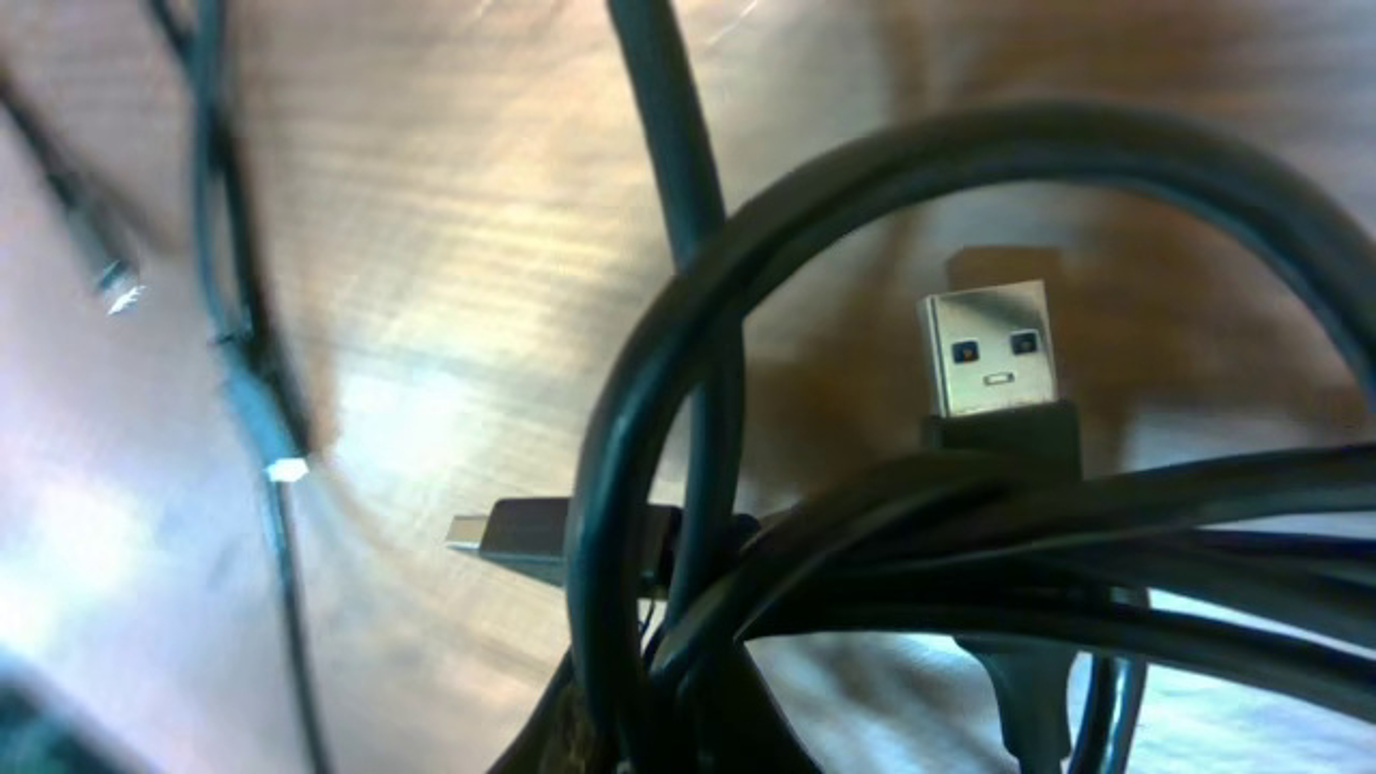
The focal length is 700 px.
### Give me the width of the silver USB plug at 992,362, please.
1.3 centimeters

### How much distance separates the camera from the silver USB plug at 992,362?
7.6 centimeters

